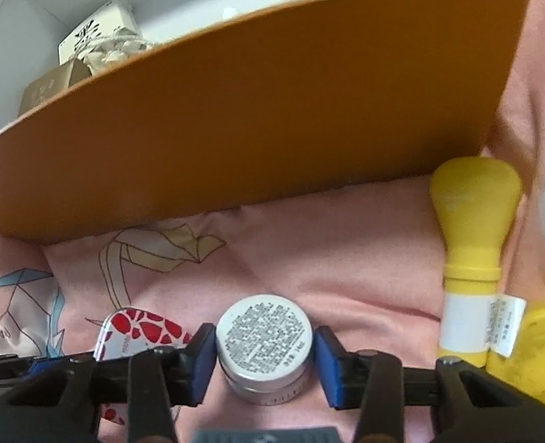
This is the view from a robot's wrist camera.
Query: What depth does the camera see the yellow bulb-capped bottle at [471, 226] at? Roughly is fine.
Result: 0.13 metres
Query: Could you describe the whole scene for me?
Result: A gripper with dark arms and blue fingertips is positioned around a small round container with a printed, silvery-white lid, on pink patterned fabric. Behind it is a large orange-brown box or tray with a pale inside and a few small items in it. A yellow object with a bulb-shaped top and a white label is on the right, and a white item with red shapes is on the left.
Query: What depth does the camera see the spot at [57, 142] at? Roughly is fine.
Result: 0.12 metres
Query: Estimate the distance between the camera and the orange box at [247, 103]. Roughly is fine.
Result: 0.12 metres
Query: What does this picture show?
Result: It shows a gripper's blue-tipped fingers on either side of a small round container on pink fabric, with a large orange-brown box behind and a yellow bulb-topped object to the right.
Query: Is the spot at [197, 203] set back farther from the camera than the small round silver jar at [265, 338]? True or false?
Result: true
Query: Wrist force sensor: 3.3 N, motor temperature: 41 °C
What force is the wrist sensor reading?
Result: 3.3 N
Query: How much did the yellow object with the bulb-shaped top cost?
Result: The photo doesn't show what it cost, so I can't tell.
